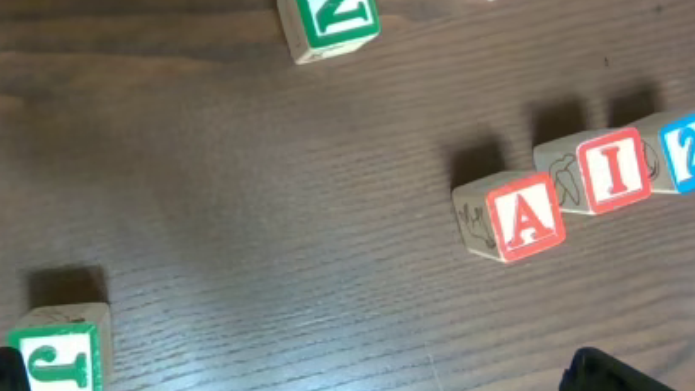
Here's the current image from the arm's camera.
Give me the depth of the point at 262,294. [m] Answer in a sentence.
Relative to the camera, the point at 262,294 sits at a depth of 0.230 meters.

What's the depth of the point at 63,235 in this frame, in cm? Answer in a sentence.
The z-distance from the camera to the point at 63,235 is 20.6 centimeters.

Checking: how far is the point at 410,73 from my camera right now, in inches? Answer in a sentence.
In camera coordinates, the point at 410,73 has a depth of 9.6 inches.

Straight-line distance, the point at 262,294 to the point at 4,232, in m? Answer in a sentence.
The 3D distance between the point at 262,294 and the point at 4,232 comes to 0.104 meters.

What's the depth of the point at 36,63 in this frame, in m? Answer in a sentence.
Seen from the camera, the point at 36,63 lies at a depth of 0.200 meters.

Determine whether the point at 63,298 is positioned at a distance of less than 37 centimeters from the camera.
yes

